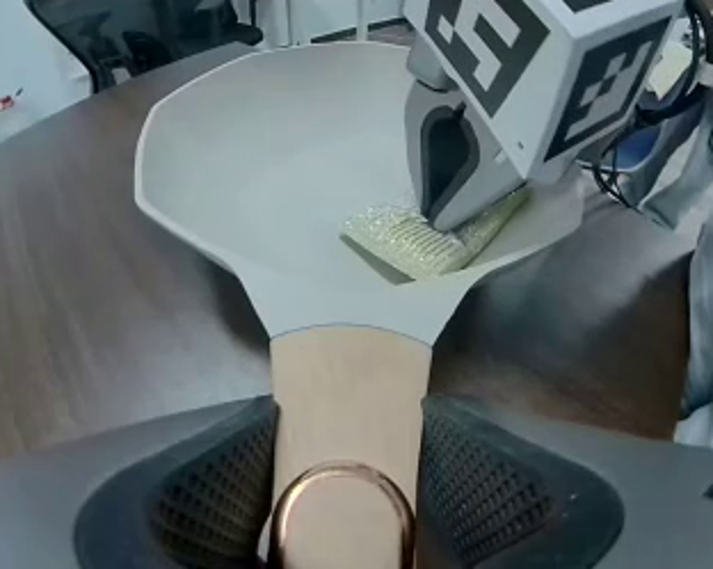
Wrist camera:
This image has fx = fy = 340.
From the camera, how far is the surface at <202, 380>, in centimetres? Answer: Around 19.5 centimetres.
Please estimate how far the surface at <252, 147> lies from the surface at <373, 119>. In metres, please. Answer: That's roughly 0.124 metres.
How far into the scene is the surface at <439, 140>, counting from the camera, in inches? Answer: That's 8.3 inches.
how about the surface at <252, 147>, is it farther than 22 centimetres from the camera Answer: Yes.
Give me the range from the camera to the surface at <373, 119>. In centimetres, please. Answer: 32.1 centimetres or so.
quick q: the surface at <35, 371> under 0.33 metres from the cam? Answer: Yes.
